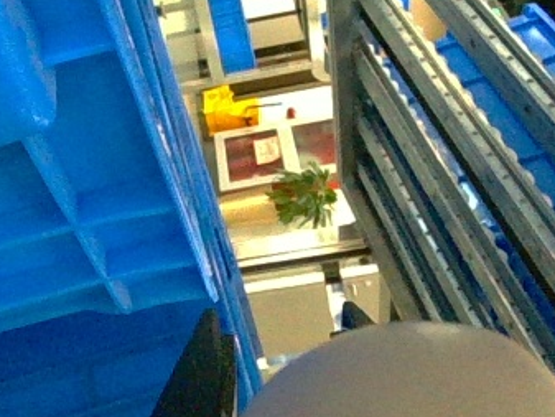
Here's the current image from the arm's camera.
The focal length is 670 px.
[INFO] point (392, 337) depth estimate: 79mm
[INFO] point (392, 337) to point (109, 389) dist: 266mm
[INFO] point (139, 203) z-depth: 161mm
[INFO] estimated 3D distance, point (40, 70) to point (43, 200): 49mm
